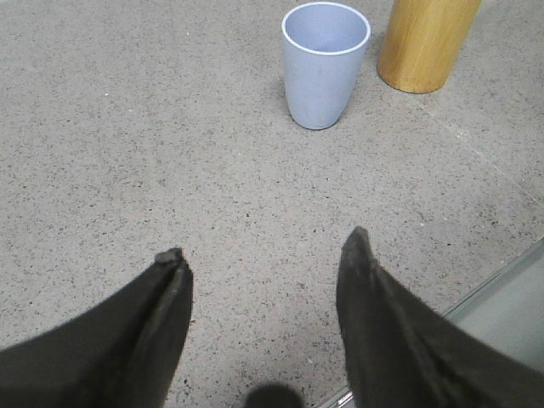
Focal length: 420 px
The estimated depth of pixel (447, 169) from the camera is 0.411 m.
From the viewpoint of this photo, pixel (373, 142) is 0.432 m away.
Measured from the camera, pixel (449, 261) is 0.352 m away.
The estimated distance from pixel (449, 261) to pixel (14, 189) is 0.397 m.
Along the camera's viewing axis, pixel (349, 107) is 0.462 m out.
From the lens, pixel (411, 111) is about 0.458 m away.
